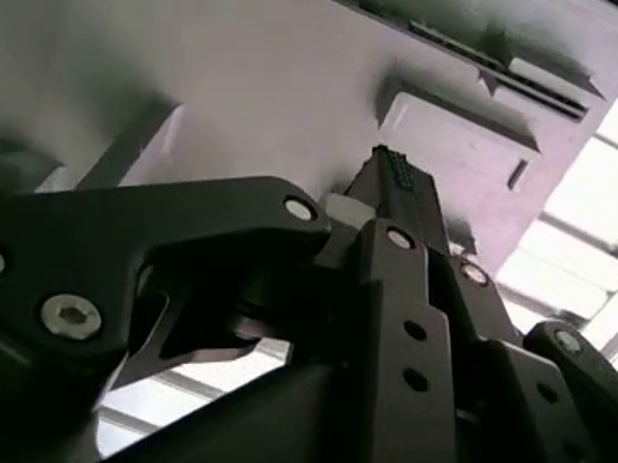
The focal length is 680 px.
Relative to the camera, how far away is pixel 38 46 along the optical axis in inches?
9.66

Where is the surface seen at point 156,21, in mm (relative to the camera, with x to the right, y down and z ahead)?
(-53, -72, 236)

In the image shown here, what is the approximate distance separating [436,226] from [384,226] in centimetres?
2.1

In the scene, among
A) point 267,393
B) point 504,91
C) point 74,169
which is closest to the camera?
point 267,393

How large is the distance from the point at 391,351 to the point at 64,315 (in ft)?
0.133

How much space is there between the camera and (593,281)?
28.4 cm

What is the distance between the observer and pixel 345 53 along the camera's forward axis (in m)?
0.236

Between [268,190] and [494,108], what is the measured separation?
0.477ft

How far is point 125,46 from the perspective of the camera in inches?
9.52

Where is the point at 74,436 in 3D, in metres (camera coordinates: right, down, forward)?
(-0.026, 0.023, 0.077)

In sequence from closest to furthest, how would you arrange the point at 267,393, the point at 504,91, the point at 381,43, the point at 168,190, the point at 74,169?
the point at 267,393
the point at 168,190
the point at 504,91
the point at 381,43
the point at 74,169

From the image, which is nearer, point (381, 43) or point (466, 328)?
point (466, 328)

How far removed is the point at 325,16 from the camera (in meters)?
0.230

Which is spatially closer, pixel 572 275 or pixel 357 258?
pixel 357 258

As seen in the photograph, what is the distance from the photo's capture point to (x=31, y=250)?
0.273 ft

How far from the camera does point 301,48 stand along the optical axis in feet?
0.776

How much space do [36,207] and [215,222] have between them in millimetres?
26

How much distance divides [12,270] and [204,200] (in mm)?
36

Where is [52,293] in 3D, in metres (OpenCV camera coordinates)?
(-0.029, 0.007, 0.078)

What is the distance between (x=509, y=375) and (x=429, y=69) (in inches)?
6.33

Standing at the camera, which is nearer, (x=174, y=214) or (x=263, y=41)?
(x=174, y=214)

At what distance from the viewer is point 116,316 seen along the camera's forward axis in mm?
79

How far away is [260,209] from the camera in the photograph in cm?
11.3
